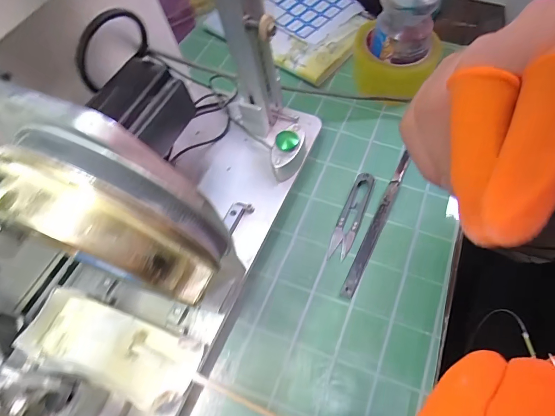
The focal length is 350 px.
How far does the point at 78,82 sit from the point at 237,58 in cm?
13.0

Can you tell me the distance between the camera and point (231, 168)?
38.5 cm

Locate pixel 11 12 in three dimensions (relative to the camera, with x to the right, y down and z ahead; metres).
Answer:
(-0.157, -0.117, 0.237)

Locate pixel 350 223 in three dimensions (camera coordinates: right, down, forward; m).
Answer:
(0.075, 0.016, 0.350)

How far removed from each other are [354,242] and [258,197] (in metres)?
0.110

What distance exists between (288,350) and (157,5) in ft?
1.158

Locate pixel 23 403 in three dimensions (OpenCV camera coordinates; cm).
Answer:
(-11.8, 9.2, 18.2)

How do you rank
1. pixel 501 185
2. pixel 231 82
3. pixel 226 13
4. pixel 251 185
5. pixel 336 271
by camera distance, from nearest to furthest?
pixel 501 185 → pixel 226 13 → pixel 336 271 → pixel 251 185 → pixel 231 82

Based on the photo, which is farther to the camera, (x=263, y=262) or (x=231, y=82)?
(x=231, y=82)

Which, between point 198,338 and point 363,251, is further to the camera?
point 363,251

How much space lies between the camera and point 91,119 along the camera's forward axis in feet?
0.552

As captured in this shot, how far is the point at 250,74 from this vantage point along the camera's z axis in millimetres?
338

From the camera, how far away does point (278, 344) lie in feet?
1.001

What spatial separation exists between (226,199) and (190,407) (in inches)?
7.52

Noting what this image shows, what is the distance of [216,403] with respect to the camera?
290 mm

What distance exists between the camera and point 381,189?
1.193 ft

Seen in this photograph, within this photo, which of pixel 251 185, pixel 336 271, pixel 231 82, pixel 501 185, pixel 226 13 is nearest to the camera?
pixel 501 185

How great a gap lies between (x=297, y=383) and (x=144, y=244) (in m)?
0.189

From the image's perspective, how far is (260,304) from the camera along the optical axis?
326 mm

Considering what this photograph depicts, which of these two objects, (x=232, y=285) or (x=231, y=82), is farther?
(x=231, y=82)

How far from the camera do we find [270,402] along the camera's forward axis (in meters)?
0.285

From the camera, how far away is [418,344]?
0.987 ft

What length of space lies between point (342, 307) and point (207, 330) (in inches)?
4.65
